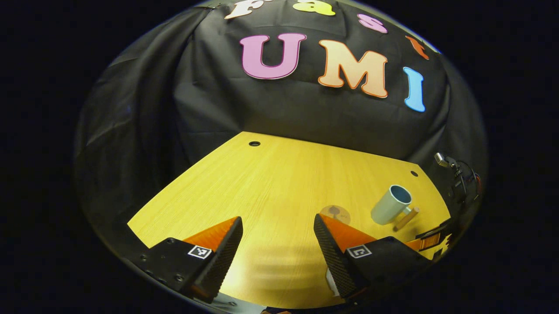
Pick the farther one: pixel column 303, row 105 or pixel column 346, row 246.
pixel column 303, row 105
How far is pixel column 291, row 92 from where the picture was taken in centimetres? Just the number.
51.9
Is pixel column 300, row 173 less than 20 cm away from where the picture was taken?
No.
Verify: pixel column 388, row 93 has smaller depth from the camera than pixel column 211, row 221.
No.
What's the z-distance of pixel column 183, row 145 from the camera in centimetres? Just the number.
72.6
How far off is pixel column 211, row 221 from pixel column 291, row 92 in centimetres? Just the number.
57.5
